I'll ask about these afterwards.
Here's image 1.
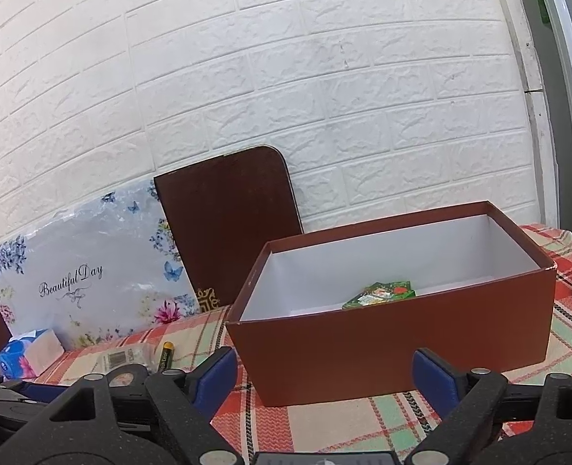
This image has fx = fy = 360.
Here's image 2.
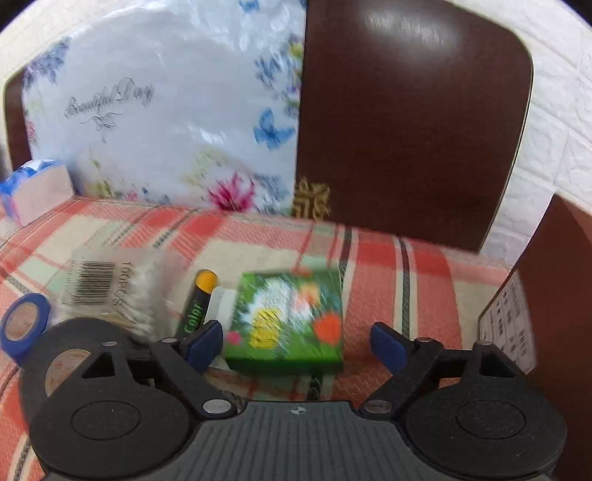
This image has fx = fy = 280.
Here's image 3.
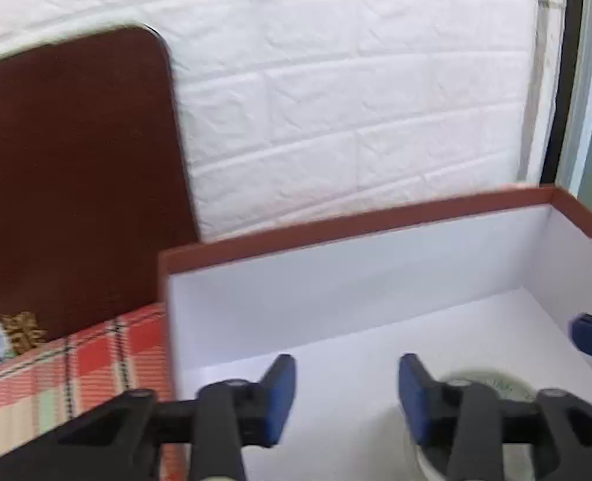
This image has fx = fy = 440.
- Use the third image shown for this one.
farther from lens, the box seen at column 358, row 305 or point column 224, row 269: The box seen at column 358, row 305.
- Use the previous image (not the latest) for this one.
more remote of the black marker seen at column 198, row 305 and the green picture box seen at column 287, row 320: The black marker.
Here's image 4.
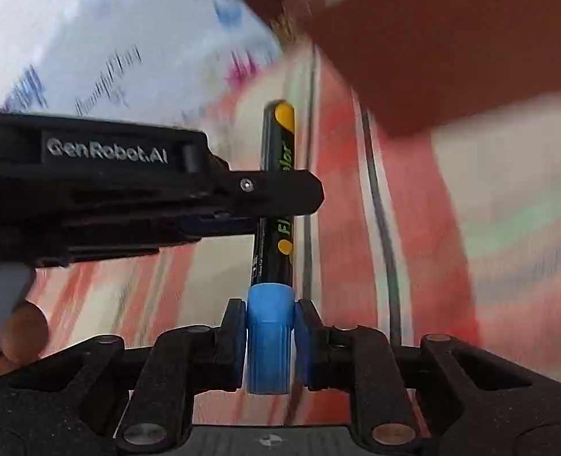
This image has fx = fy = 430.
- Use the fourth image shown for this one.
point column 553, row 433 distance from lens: 2.0 in.
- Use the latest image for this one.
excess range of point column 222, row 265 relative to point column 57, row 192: 7.2 in.
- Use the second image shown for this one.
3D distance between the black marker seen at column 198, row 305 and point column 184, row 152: 7.0 in.
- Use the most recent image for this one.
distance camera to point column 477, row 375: 3.1 in.
